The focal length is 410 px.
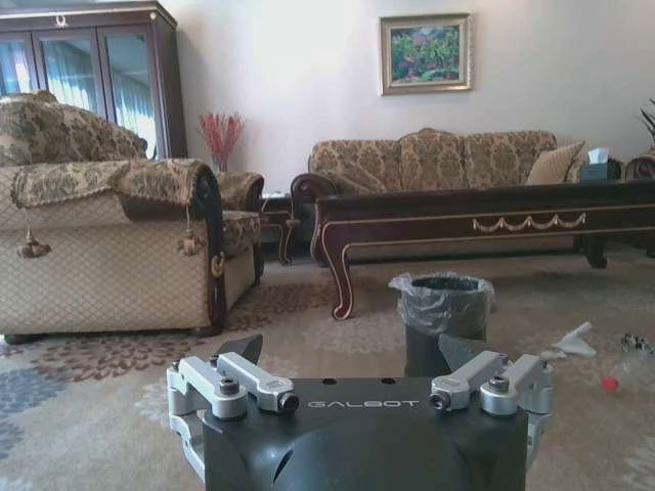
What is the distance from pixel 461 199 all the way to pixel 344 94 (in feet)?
7.723

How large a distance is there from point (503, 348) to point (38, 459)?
49.68 inches

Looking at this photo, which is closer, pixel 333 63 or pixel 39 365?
pixel 39 365

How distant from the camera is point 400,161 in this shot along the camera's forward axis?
337.7 cm

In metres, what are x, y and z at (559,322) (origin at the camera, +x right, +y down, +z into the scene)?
(0.853, 0.263, 1.486)

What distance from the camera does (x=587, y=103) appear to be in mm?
3530

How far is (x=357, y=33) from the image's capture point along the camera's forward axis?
3.497 metres

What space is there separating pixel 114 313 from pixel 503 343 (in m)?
1.387

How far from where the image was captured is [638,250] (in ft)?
9.123

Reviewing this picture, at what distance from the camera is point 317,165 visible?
3.372m

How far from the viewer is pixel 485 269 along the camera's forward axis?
7.988ft

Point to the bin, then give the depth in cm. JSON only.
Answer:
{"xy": [442, 318], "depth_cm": 100.3}

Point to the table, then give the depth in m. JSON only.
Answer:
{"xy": [481, 219], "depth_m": 1.603}

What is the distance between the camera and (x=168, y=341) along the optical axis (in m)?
1.520

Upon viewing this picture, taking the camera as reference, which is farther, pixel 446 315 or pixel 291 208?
pixel 291 208

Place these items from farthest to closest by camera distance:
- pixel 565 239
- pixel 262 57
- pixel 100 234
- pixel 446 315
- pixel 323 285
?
1. pixel 262 57
2. pixel 565 239
3. pixel 323 285
4. pixel 100 234
5. pixel 446 315

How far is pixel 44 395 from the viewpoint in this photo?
1.132m

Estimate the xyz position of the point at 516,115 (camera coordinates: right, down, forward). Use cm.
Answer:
(166.4, -121.6, 356.2)

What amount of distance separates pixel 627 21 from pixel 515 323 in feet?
11.482
